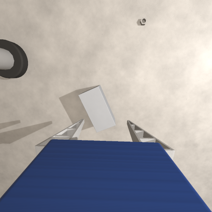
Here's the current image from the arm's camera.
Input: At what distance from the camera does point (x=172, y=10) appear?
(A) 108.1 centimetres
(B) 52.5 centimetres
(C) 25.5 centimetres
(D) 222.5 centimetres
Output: (C)
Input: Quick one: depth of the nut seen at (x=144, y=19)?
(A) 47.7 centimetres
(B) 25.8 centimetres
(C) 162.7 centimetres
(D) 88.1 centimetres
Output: (B)
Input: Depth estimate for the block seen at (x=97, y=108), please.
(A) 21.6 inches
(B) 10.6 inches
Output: (B)
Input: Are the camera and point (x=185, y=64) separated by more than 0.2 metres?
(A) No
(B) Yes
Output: (B)
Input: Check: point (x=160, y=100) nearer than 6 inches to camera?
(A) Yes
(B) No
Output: (B)
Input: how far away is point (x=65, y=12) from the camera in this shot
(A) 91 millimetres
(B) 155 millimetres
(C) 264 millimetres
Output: (C)
